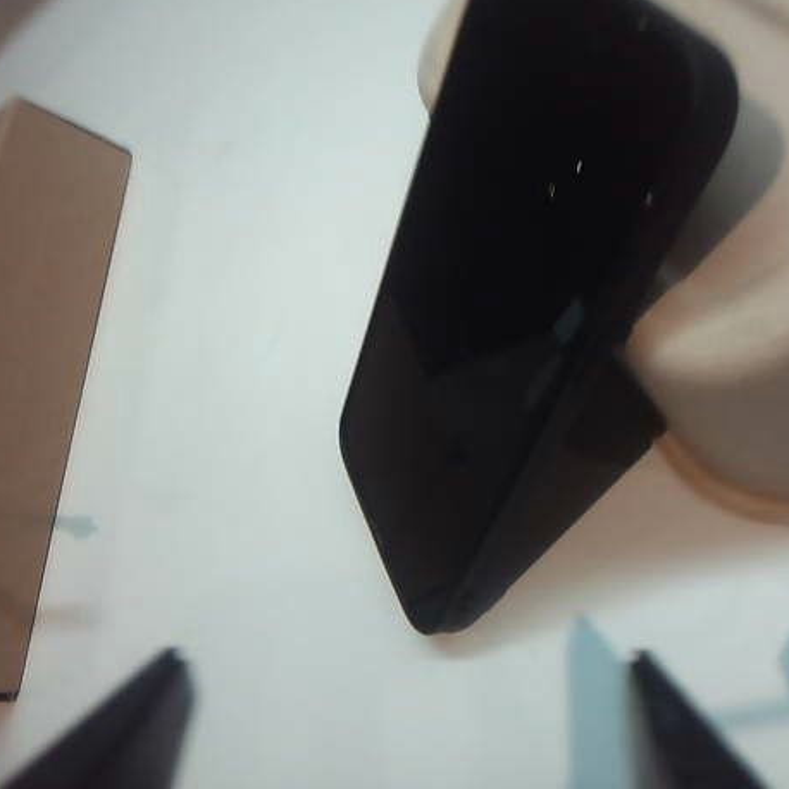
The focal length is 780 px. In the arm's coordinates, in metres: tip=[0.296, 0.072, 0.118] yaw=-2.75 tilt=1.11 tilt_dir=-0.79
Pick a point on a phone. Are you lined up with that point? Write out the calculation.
Phone: at (528, 288)
Going straight down, the gripper lands at: (718, 706)
Error right in the image ≈ -0.007 m
Error up in the image ≈ 0.074 m
Image right, in the arm's axes = (cos(yaw), sin(yaw)) = (cos(-2.75), sin(-2.75)) = (-0.924, -0.382)
Image up, in the arm's axes = (-sin(yaw), cos(yaw)) = (0.382, -0.924)
Move = error right × image right + error up × image up = -0.007 × (-0.924, -0.382) + 0.074 × (0.382, -0.924) = (0.035, -0.066) m
New position = tip + move = (0.296, 0.072) + (0.035, -0.066) = (0.331, 0.006) m
Length of the move = √(0.035² + (-0.066)²) = 0.075 m
Lined up (within 0.02 m)? 0.075 ≥ 0.02, so no
